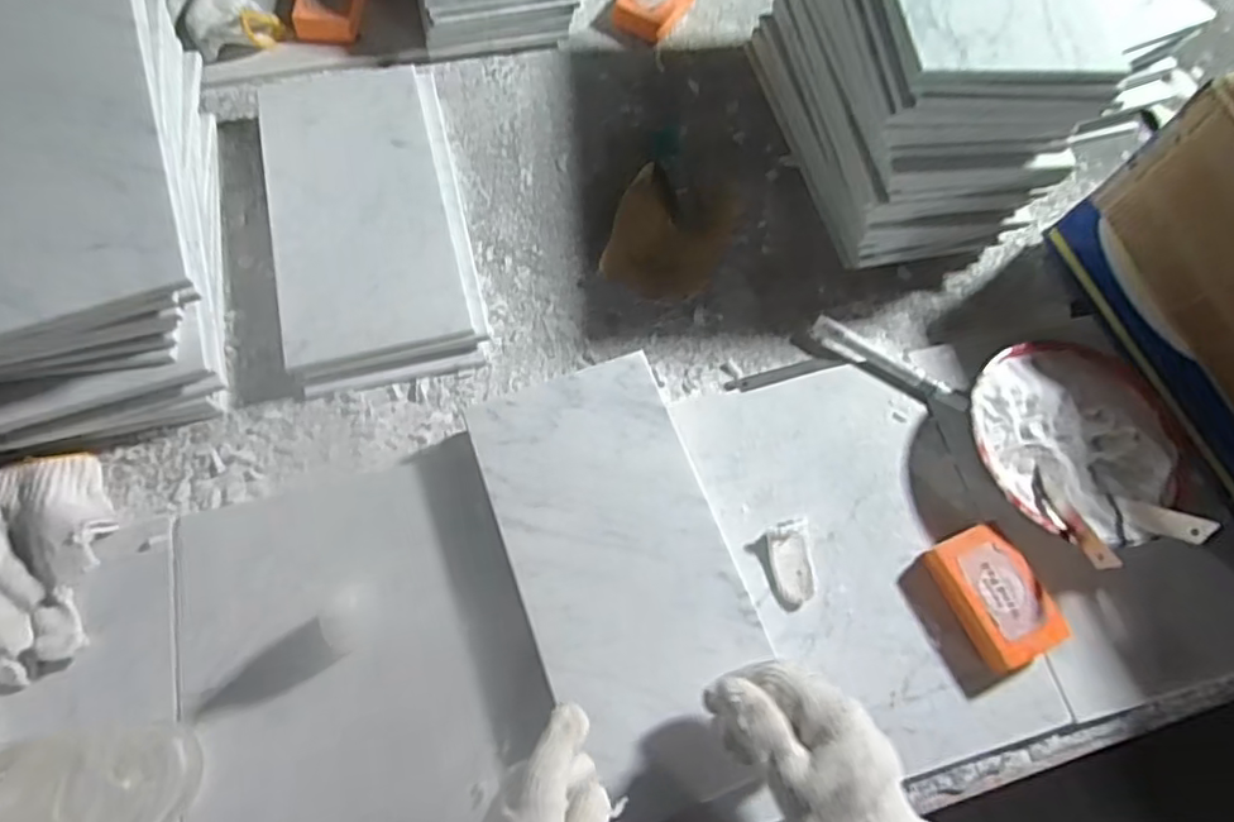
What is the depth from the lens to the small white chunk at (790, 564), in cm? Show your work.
Edges: (782, 522), (797, 609)
True size across the view ~ 6.7 cm
Apparent size = sqrt((797 - 782)**2 + (609 - 522)**2) = 88 px
Focal length ~ 720 px
Distance = focal length * true size / apparent size = 720 * 6.7 / 88 = 54.8 cm
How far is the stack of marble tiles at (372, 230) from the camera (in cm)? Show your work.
Edges: (335, 72), (389, 382)
True size across the view ~ 29.2 cm
Apparent size = sqrt((389 - 335)**2 + (382 - 72)**2) = 315 px
Distance = focal length * true size / apparent size = 720 * 29.2 / 315 = 66.7 cm
